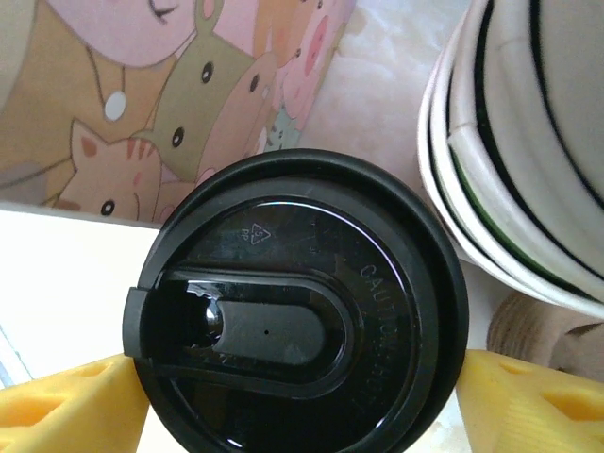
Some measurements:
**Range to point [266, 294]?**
It's about 83 mm away.

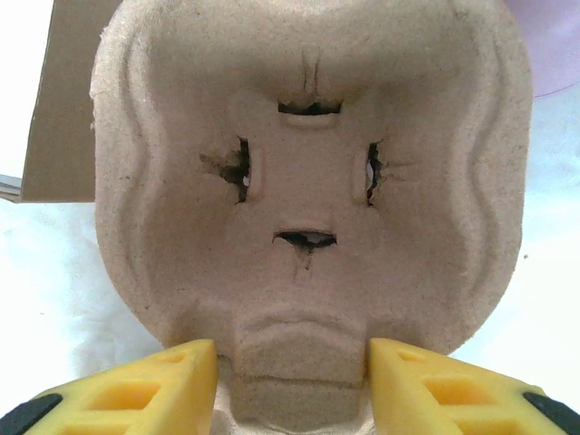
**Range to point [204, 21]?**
It's about 89 mm away.

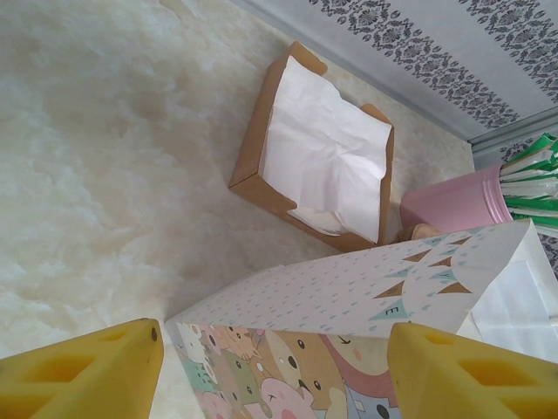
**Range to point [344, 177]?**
It's about 436 mm away.

